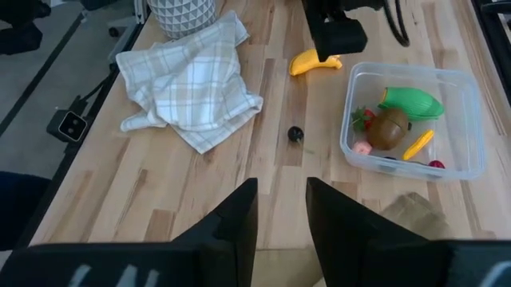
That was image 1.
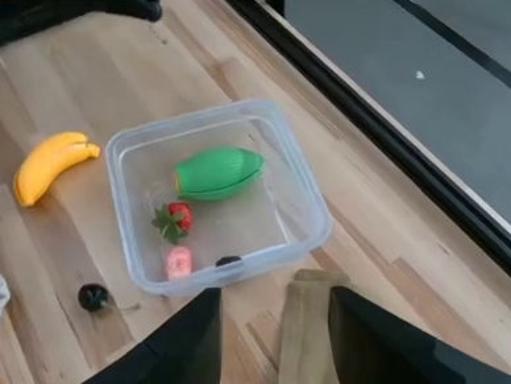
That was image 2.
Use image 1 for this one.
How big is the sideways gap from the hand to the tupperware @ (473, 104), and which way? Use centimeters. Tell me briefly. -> To be in line with the tupperware @ (473, 104), the fingertips should slide 28 centimeters right.
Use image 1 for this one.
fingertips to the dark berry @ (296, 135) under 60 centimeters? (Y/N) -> Y.
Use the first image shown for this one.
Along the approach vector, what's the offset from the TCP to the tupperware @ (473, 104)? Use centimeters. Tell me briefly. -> Looking down the gripper's axis, the fingertips are behind the tupperware @ (473, 104) by 26 centimeters.
